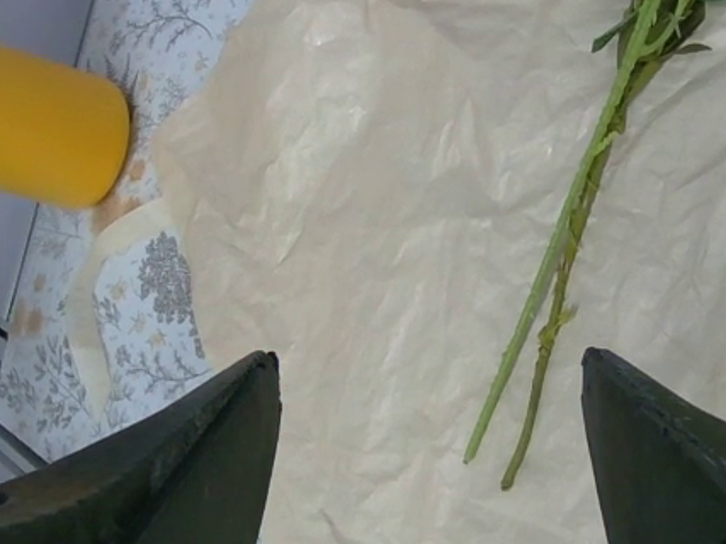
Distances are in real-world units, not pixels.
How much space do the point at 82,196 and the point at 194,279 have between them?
17.5 cm

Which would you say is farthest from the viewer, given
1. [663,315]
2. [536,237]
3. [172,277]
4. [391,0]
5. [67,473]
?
[172,277]

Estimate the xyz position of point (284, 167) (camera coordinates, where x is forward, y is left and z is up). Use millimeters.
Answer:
(514, 52, 72)

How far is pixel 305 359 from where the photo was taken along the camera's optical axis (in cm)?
48.4

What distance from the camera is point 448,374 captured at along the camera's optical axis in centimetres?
41.0

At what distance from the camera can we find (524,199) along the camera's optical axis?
1.285ft

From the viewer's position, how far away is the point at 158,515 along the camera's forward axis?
8.7cm

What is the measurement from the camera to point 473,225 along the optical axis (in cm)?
41.1

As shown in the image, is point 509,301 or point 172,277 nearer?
point 509,301

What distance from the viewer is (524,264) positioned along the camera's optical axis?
388 mm

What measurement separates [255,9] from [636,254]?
1.034 feet

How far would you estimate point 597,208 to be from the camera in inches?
14.35

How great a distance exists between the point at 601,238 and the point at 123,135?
45.1 cm

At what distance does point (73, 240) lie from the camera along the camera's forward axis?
0.706 m

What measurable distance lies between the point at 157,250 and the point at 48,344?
17.6cm

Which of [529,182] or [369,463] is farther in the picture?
[369,463]

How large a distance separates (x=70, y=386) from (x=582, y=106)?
51.1cm

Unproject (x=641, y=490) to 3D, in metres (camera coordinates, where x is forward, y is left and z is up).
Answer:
(0.103, -0.041, -0.032)

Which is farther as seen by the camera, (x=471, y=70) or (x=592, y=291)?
(x=471, y=70)

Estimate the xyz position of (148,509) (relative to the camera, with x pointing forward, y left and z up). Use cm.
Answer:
(8.5, 2.4, -2.7)

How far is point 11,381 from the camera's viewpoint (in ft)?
2.450

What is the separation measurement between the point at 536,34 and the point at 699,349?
193 mm

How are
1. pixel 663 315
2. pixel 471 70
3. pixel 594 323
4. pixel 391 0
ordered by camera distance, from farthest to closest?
pixel 391 0 > pixel 471 70 > pixel 594 323 > pixel 663 315
